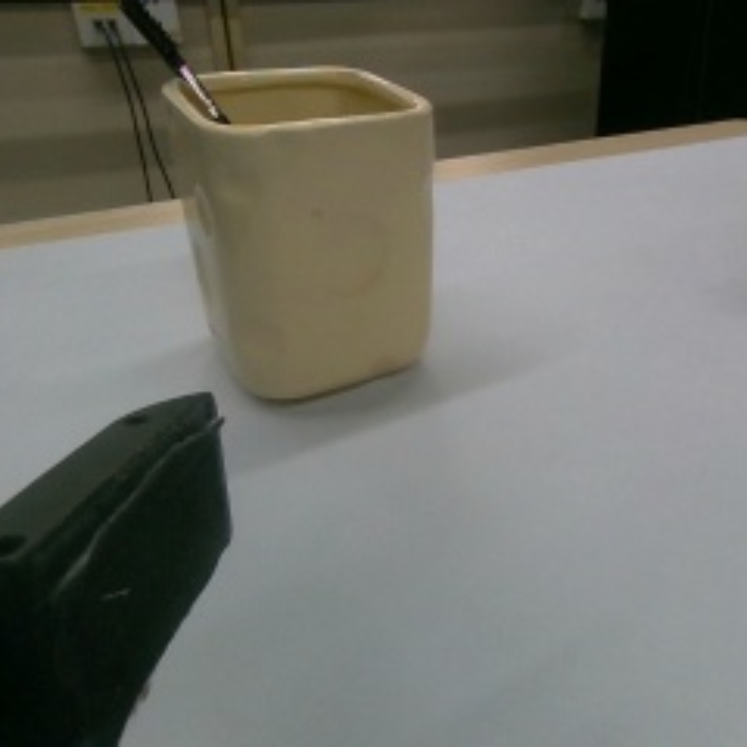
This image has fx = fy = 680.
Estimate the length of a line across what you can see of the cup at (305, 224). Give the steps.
True size ≈ 13.3 cm
Edge pixels: (295, 71), (318, 394)
Size in the image = √((318 - 295)² + (394 - 71)²) = 324 px
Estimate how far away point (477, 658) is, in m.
0.183
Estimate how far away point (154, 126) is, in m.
1.319
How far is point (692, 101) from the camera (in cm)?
148.9
